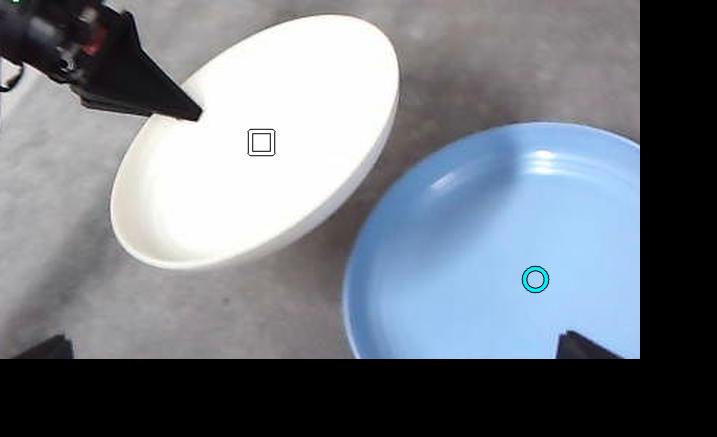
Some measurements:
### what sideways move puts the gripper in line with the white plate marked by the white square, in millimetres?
35 millimeters to the left

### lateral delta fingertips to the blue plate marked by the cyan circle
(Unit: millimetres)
125 millimeters to the right

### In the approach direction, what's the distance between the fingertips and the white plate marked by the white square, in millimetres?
Approximately 311 millimeters

